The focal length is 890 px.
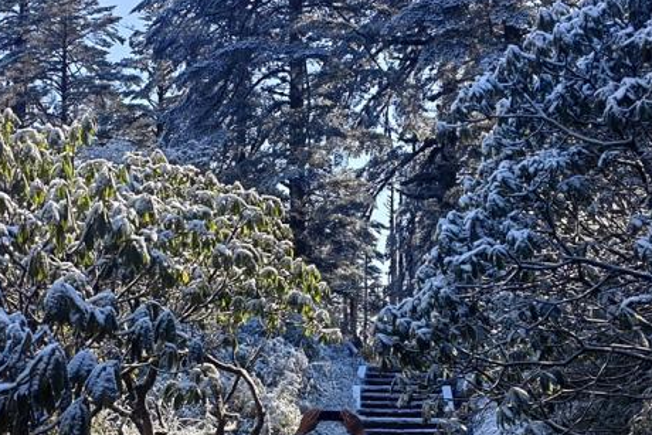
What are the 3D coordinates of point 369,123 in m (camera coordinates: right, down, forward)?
(0.94, -2.06, 19.91)

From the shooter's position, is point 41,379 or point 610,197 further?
point 610,197

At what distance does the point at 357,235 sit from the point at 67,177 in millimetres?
18624

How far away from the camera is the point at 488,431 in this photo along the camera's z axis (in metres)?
15.4

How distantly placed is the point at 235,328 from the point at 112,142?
48.0 feet

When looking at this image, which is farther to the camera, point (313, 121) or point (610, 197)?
point (313, 121)

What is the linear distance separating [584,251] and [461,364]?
1330 mm

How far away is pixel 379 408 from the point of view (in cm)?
1672

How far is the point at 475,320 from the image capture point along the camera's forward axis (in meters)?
7.08

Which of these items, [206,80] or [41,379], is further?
[206,80]

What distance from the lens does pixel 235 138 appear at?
815 inches

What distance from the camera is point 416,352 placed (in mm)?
7185

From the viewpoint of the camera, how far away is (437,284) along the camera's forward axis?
22.8ft

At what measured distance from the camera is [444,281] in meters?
6.95

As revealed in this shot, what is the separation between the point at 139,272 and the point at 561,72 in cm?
341

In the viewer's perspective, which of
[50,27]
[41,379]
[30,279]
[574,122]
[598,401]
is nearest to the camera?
[41,379]

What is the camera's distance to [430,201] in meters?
21.6

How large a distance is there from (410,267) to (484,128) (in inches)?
878

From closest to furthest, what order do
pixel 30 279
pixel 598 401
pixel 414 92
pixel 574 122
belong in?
pixel 30 279 → pixel 574 122 → pixel 598 401 → pixel 414 92

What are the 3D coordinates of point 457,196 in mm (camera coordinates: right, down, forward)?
(2226, -360, 15488)

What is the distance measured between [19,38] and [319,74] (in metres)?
11.6

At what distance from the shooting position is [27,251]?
5241 millimetres

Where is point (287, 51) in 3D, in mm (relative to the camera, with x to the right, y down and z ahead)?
(-860, -3603, 19478)
